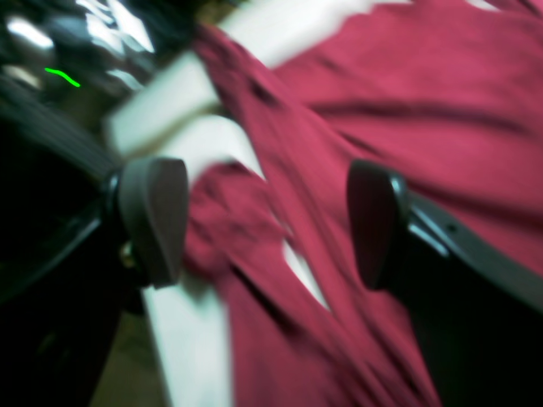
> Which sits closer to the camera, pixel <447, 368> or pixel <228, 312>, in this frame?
Pixel <447, 368>.
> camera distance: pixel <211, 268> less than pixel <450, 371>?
No.
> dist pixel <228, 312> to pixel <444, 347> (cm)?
~20.4 centimetres.
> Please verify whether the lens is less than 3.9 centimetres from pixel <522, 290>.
No.
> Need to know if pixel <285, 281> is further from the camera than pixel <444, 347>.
Yes.
